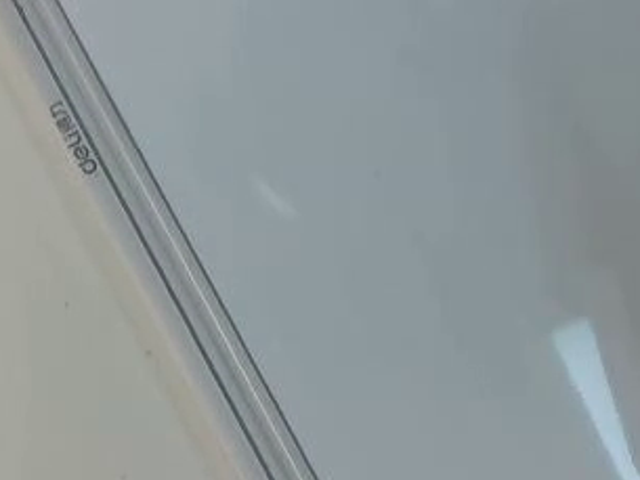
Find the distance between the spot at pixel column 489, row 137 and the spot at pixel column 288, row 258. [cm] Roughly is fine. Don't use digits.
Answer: seven centimetres
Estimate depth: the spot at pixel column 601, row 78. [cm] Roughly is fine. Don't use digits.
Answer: thirty-seven centimetres
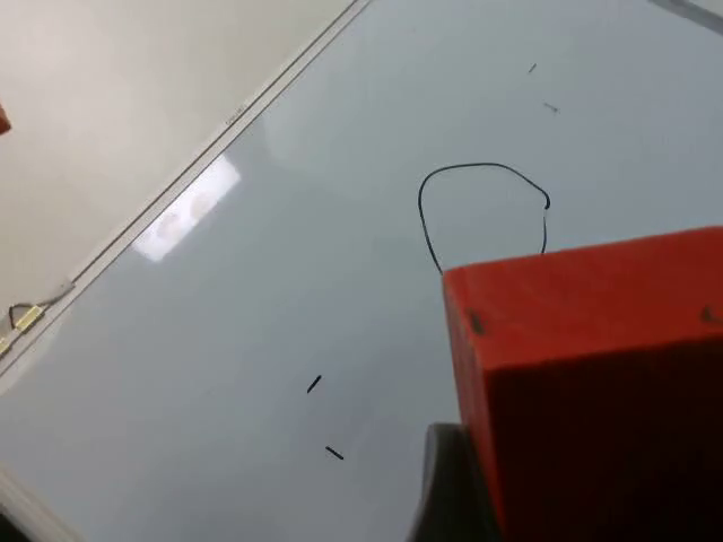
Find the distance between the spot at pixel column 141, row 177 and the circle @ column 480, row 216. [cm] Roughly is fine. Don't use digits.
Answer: twenty-five centimetres
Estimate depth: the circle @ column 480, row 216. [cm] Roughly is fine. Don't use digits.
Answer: forty-eight centimetres
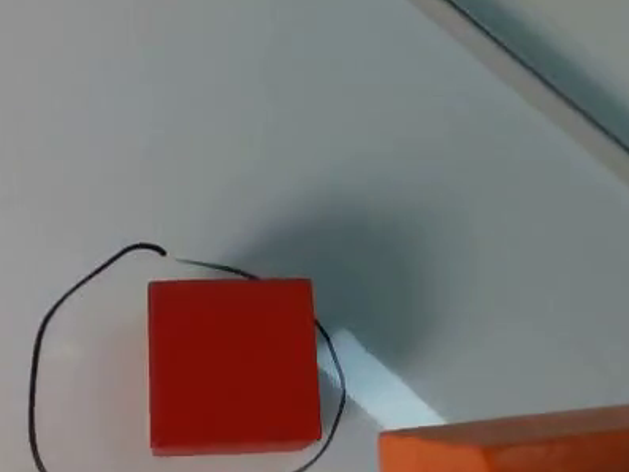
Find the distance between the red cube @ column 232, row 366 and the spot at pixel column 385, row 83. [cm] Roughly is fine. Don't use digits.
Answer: fifteen centimetres
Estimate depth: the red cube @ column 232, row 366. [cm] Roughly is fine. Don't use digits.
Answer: twenty-seven centimetres
